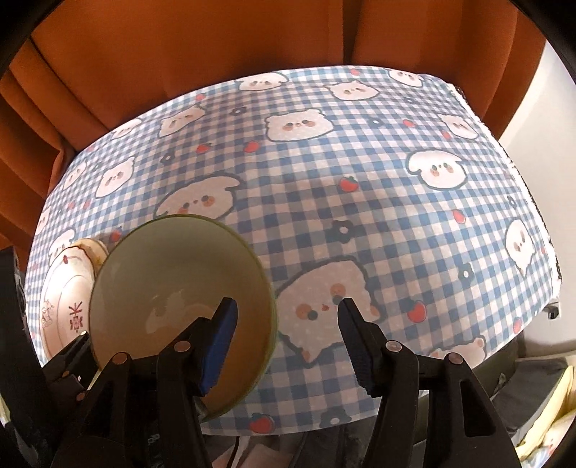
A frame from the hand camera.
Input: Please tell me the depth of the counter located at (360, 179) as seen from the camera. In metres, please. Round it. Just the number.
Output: 0.25
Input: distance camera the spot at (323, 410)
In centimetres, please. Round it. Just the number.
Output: 16
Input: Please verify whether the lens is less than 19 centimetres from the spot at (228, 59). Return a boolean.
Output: false
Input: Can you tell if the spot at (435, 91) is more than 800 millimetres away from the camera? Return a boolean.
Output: false
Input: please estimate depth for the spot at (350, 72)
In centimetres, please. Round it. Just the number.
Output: 35
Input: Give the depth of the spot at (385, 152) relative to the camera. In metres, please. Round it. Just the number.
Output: 0.26
